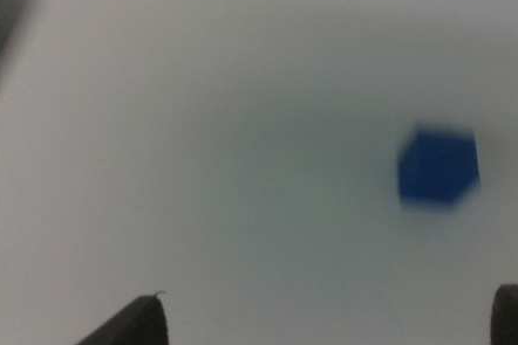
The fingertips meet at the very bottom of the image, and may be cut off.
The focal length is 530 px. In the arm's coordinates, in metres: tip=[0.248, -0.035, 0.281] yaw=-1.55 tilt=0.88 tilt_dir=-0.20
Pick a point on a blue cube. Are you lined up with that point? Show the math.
Blue cube: at (438, 166)
Where the gripper would land if it went straight down: below the picture
Gap right in the picture ≈ 0.158 m
Gap up in the picture ≈ 0.190 m
Picture right, in the arm's axes = (cos(yaw), sin(yaw)) = (cos(-1.55), sin(-1.55)) = (0.021, -1.000)
Picture up, in the arm's axes = (-sin(yaw), cos(yaw)) = (1.000, 0.021)
Move = gap right · picture right + gap up · picture up = 0.158 · (0.021, -1.000) + 0.190 · (1.000, 0.021) = (0.193, -0.154) m
New position = tip + move = (0.248, -0.035) + (0.193, -0.154) = (0.441, -0.189) m
Distance to move = √(0.193² + (-0.154)²) = 0.247 m
Lined up (within 0.02 m)? 0.247 ≥ 0.02, so no
